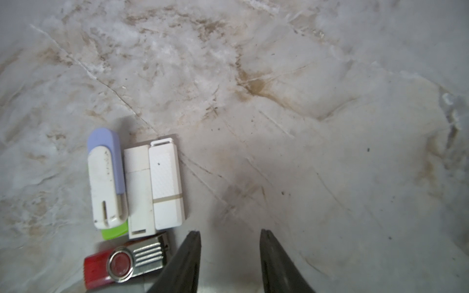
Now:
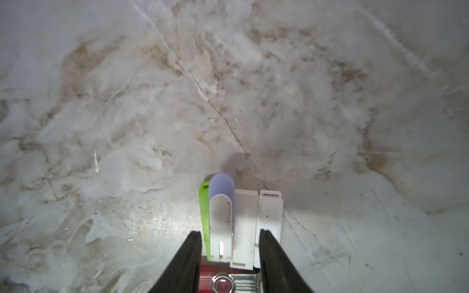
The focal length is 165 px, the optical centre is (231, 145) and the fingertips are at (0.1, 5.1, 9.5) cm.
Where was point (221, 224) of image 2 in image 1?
[101, 178]
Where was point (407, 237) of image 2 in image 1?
[311, 149]
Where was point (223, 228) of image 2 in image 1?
[104, 183]
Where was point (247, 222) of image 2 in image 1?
[141, 178]
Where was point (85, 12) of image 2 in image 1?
out of view
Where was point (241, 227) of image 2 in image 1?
[135, 185]
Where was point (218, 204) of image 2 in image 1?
[95, 157]
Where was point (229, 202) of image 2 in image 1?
[106, 151]
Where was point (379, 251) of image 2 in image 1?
[290, 172]
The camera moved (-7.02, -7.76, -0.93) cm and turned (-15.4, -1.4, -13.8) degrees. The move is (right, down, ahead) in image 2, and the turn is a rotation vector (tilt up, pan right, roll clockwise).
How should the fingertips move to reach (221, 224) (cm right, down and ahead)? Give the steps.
Same point in image 1: (101, 178)
Lens distortion: small
With the camera's turn undone = (101, 178) rotated by (15.4, 1.4, 13.8) degrees = (108, 102)
Parallax in y = 102 − 224 = -122 px
Pixels from centre = 102 − 145 = -43 px
Depth = (focal length × move down − pixels from centre × move ahead) / parallax = (165 × (-7.76) − (-43) × (-0.93)) / (-122) = (-1280.4 − 39.99) / (-122) = -1320.39 / (-122) = 10.8 cm
Right of the camera ≈ -0.6 cm
Down from the camera ≈ 4.8 cm
Offset = (right, down, depth) − fingertips = (-0.6, 4.8, 10.8) − (0.1, 5.1, 9.5) = (-0.7, -0.3, 1.3) cm
Between the fingers? maybe
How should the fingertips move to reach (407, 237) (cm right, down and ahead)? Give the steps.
Same point in image 1: (311, 149)
Lens distortion: small
With the camera's turn undone = (311, 149) rotated by (15.4, 1.4, 13.8) degrees = (319, 124)
Parallax in y = 124 − 237 = -113 px
Pixels from centre = 124 − 145 = -21 px
Depth = (focal length × move down − pixels from centre × move ahead) / parallax = (165 × (-7.76) − (-21) × (-0.93)) / (-113) = (-1280.4 − 19.53) / (-113) = -1299.93 / (-113) = 11.5 cm
Right of the camera ≈ 12.4 cm
Down from the camera ≈ 6.0 cm
Offset = (right, down, depth) − fingertips = (12.4, 6.0, 11.5) − (0.1, 5.1, 9.5) = (12.3, 0.9, 2.0) cm
Between the fingers? no
